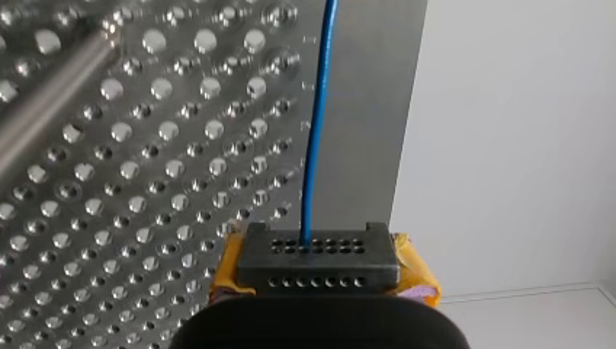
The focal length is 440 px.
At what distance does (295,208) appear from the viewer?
0.229 meters

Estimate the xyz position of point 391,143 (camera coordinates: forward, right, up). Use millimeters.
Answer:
(216, 40, 22)

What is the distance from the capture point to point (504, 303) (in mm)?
1298

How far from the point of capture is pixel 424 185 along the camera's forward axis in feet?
3.512

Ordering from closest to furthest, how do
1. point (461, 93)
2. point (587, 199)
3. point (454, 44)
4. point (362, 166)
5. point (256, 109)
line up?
1. point (256, 109)
2. point (362, 166)
3. point (454, 44)
4. point (461, 93)
5. point (587, 199)

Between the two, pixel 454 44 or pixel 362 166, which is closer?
pixel 362 166

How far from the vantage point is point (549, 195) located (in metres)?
1.148

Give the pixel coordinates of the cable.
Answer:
[315, 146]

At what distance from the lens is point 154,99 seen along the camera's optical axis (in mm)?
187

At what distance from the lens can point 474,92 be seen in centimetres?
94.1

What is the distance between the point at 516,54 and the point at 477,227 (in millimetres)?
471

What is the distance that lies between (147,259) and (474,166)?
0.957 metres

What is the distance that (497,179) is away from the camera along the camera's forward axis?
3.583 feet

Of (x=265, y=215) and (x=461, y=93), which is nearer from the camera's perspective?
(x=265, y=215)

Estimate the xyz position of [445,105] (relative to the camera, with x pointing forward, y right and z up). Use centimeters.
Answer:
(95.0, 29.3, 17.6)

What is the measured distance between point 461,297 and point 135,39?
1.316 meters

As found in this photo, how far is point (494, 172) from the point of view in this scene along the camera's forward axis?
3.533 feet

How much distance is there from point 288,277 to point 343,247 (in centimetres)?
1.7
